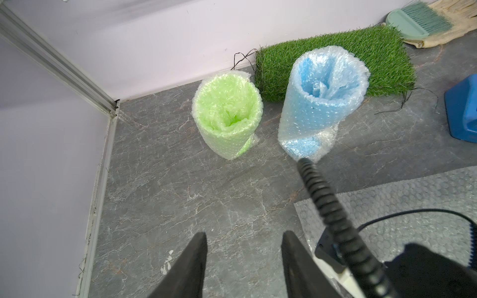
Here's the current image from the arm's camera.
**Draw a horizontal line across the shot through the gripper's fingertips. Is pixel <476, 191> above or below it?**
above

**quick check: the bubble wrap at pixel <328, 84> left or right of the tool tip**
right

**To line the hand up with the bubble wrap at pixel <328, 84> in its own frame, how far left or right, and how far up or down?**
right by 121 millimetres and up by 56 millimetres

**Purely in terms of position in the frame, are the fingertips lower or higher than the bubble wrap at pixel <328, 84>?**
lower

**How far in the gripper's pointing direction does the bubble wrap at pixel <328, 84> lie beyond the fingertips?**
179 millimetres

